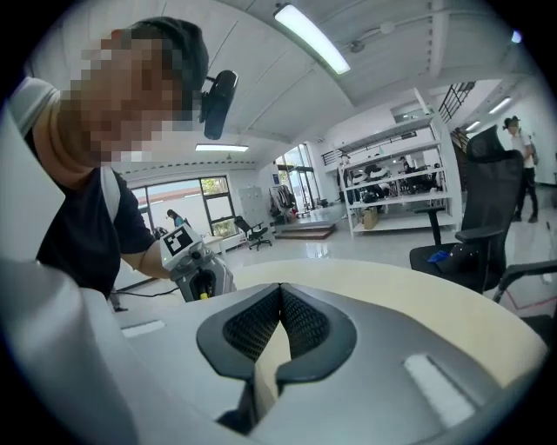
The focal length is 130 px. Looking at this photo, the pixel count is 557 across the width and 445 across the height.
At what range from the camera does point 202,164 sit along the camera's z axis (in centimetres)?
357.0

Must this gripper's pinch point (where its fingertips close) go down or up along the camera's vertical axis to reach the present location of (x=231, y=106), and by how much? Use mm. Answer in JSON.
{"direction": "up", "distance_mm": 2020}

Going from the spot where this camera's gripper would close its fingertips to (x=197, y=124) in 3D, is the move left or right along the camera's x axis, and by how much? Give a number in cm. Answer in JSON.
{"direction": "left", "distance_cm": 151.6}

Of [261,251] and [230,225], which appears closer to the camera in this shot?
[261,251]

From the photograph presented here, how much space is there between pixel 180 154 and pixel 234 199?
224.1 centimetres

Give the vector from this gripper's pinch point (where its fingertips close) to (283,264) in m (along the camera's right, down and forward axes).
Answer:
(0.017, 0.126, 0.404)

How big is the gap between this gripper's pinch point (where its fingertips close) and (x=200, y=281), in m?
0.220

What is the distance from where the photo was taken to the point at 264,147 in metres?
3.733

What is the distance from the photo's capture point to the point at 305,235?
3334 mm

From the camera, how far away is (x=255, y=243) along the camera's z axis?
367.7 centimetres

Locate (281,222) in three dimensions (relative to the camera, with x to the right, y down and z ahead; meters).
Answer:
(0.027, 0.106, 5.088)

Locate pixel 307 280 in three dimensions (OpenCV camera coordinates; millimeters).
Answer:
(80, 180, 367)

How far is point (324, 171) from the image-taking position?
17.616ft

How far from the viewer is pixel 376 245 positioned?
73.68 inches

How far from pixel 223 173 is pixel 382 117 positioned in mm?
7978

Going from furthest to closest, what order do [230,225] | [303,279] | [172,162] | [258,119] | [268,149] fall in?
[230,225] → [268,149] → [172,162] → [258,119] → [303,279]

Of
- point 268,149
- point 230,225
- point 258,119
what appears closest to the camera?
point 258,119

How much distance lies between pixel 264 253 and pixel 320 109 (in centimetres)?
356.8

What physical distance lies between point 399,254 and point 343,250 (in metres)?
0.895

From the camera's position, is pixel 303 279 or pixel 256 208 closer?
pixel 303 279

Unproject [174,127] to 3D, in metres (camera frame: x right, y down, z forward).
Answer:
(-1.821, -1.595, 1.583)

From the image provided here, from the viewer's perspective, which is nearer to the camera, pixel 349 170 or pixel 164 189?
pixel 349 170

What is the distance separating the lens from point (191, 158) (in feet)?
9.871

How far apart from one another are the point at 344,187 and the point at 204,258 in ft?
8.669

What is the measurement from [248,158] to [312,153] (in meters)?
2.721

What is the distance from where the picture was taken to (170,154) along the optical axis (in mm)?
2394

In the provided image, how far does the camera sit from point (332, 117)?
250.5 centimetres
